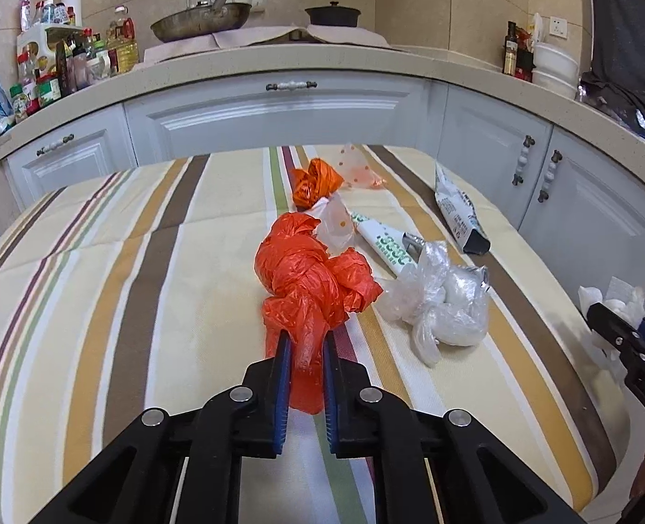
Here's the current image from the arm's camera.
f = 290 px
Question: Depth check: which is nearer the camera, the striped tablecloth @ (x=87, y=294) or the crumpled orange bag @ (x=307, y=276)?
A. the crumpled orange bag
B. the striped tablecloth
Answer: A

Question: Measure the straight-line distance from the crumpled orange bag @ (x=307, y=276) to the striped tablecloth @ (x=87, y=294).
A. 5.1 cm
B. 40.2 cm
C. 20.2 cm
D. 10.1 cm
Answer: C

Question: Depth to the spot at (x=82, y=219), please.
A. 28.0 cm
B. 15.6 cm
Answer: A

Question: How far does the spot at (x=169, y=252) sit from the spot at (x=82, y=219)?
A. 8.4 cm
B. 19.7 cm
C. 30.3 cm
D. 12.9 cm
Answer: B

Question: Let me know the depth of the spot at (x=503, y=258).
A. 4.0 cm
B. 23.2 cm
C. 12.9 cm
D. 7.2 cm
Answer: B

Question: How far is the spot at (x=384, y=348) from the spot at (x=480, y=238)?
A. 8.4 cm
B. 21.8 cm
C. 13.5 cm
Answer: C

Question: How far is the spot at (x=396, y=428) from me, looking through this camera?
A. 6.3 cm
B. 4.1 cm
C. 9.6 cm
Answer: A

